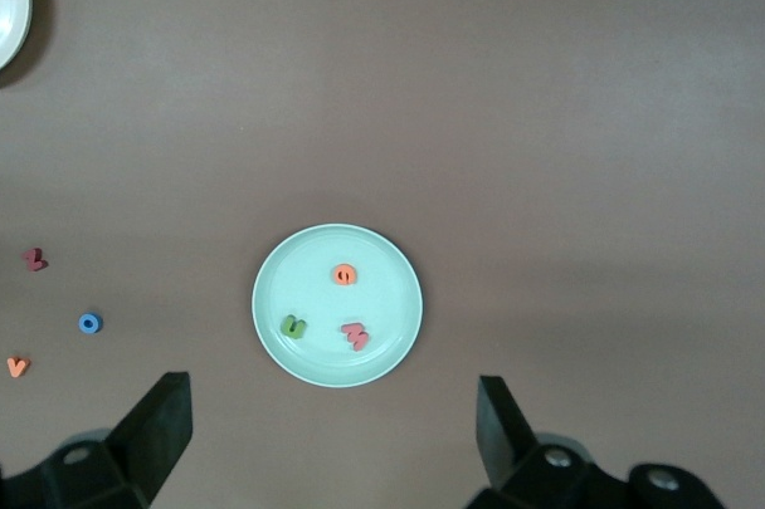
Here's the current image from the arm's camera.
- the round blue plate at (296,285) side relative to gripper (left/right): left
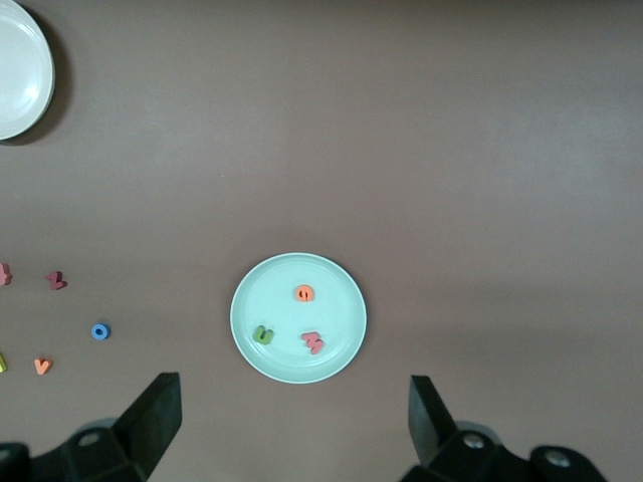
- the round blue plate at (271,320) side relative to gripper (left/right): left
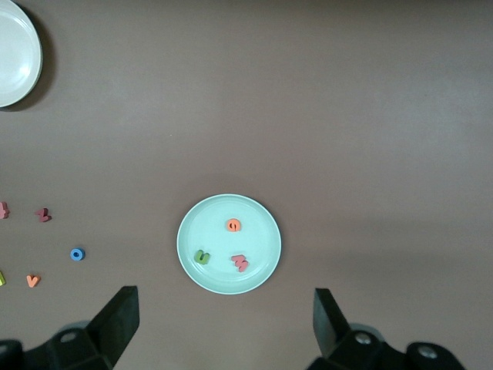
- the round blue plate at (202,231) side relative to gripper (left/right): left
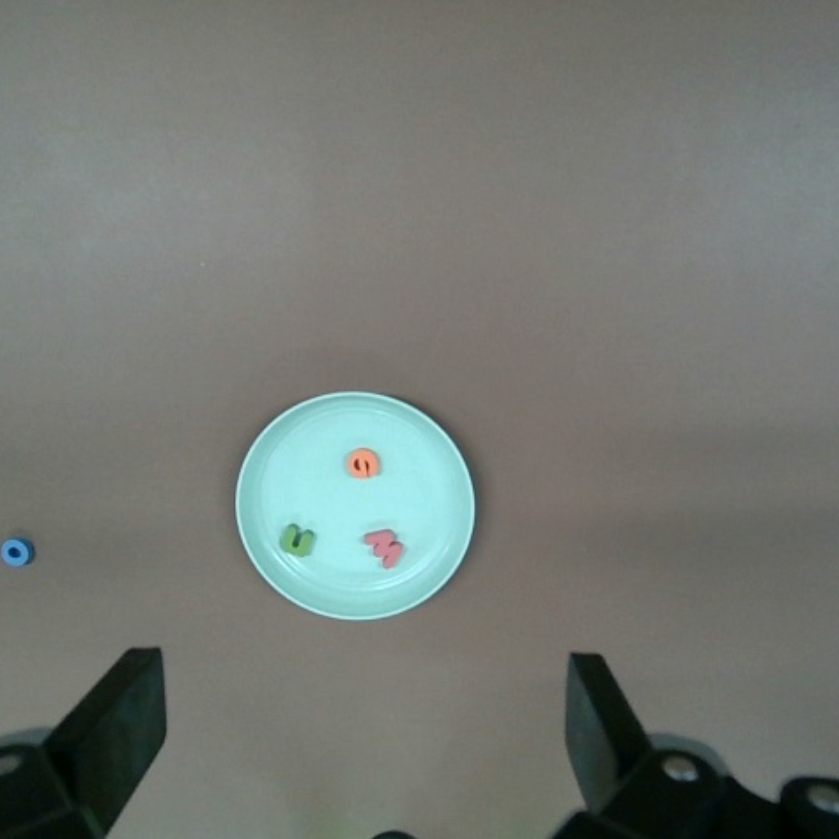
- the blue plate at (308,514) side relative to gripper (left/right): left
